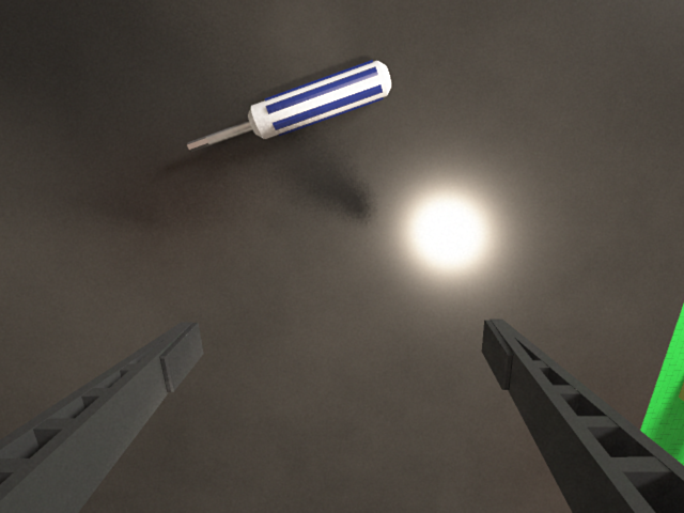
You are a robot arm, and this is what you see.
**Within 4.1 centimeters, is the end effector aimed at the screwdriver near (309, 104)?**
no

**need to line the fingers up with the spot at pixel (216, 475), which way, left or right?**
Confirmed: left.

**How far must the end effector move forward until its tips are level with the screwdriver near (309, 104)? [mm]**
76 millimeters or so.

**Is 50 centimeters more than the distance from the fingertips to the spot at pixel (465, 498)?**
yes

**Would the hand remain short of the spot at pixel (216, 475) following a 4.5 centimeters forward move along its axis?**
yes

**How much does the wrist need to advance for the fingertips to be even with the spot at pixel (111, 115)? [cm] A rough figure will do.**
Estimated 9 centimeters.

